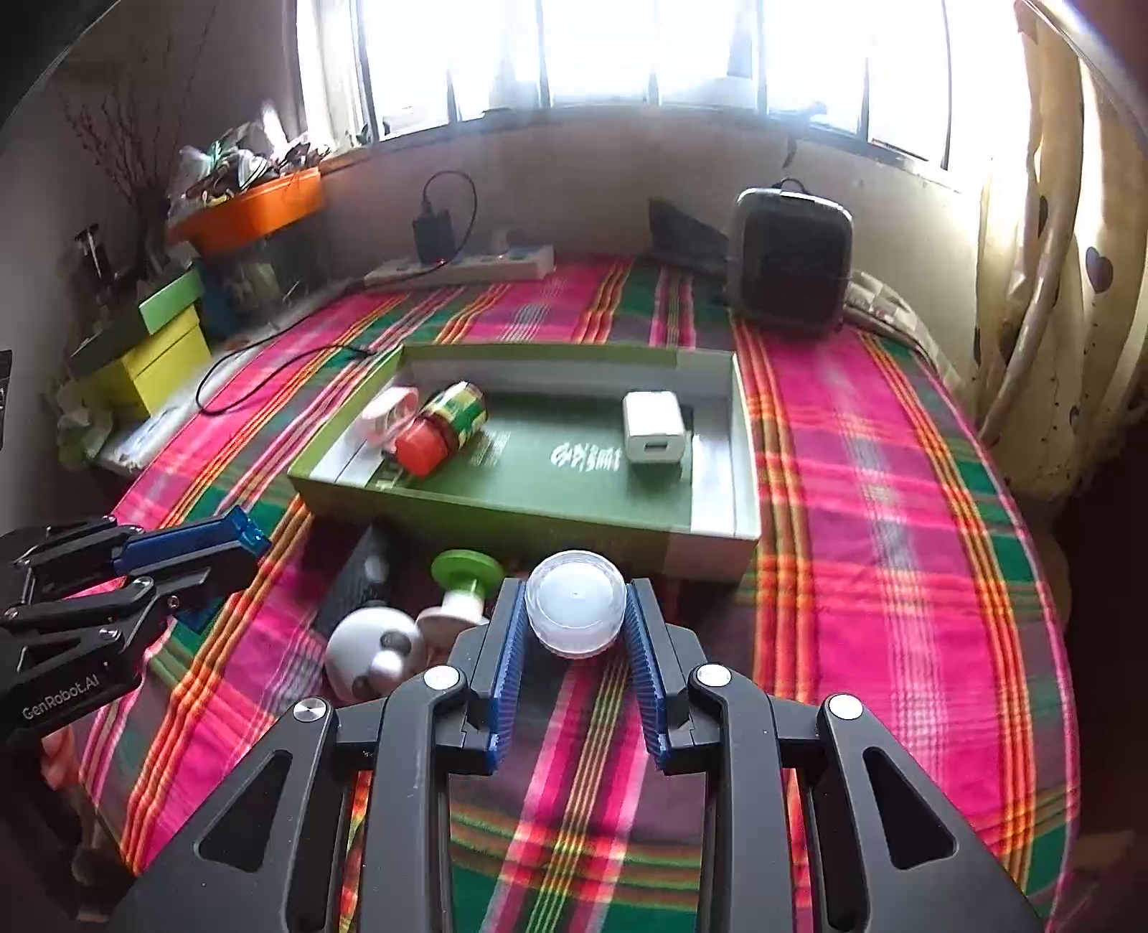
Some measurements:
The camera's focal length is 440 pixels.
When handing tools across in bottom-to-top image order, which of the white panda toy or the power strip passes over last?
Answer:
the power strip
Sorting the red-capped bottle at 440,429 and the white panda toy by pixel row counted from the top, smallest first, which ends up first in the list: the red-capped bottle at 440,429 or the white panda toy?
Answer:
the red-capped bottle
If the image's left-right axis were kept as is, which side of the white charger cube at 654,425 would the green-and-white spool be on: left or right?
Answer:
left
In the camera image, which way should you move to go from the white charger cube at 654,425 toward the power strip, right or left?
Answer:
left
When carrying the grey bag at 790,258 past obstacles, does the arm need more clearance than with the white charger cube at 654,425?
Answer:
yes
